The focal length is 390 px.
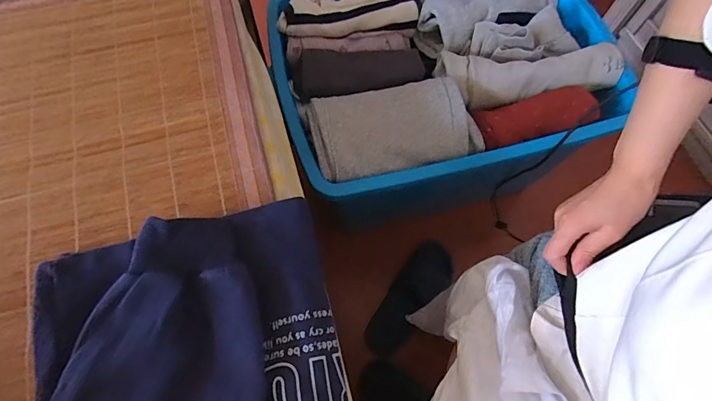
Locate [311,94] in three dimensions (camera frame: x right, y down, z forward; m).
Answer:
(-0.072, -0.172, 0.631)

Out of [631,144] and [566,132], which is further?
[566,132]

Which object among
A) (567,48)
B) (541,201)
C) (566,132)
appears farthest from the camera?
(541,201)

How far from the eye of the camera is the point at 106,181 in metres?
0.428

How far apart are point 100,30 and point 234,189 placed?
29.5 cm

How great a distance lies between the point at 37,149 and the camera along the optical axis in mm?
439

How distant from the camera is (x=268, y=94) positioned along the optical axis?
0.546 m

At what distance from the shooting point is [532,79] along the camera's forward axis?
66.8 centimetres

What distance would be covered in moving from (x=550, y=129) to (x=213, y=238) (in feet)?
1.778

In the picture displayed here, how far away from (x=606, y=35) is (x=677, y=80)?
17.19 inches

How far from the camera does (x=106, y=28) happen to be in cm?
50.1

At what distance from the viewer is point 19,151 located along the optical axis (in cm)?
43.7

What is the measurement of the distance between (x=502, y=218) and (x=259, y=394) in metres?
0.735

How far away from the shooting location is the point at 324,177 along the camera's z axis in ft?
1.924

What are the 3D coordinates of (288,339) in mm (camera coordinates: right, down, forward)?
(-62, 128, 358)

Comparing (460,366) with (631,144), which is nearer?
(631,144)

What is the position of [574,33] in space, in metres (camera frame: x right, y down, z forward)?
(0.406, -0.310, 0.722)

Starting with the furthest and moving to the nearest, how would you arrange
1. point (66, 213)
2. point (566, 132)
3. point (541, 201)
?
point (541, 201), point (566, 132), point (66, 213)

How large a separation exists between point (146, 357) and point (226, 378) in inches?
2.73

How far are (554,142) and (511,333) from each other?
0.347m

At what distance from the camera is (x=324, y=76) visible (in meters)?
0.641

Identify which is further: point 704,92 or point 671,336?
point 704,92

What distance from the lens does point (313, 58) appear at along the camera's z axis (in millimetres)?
652
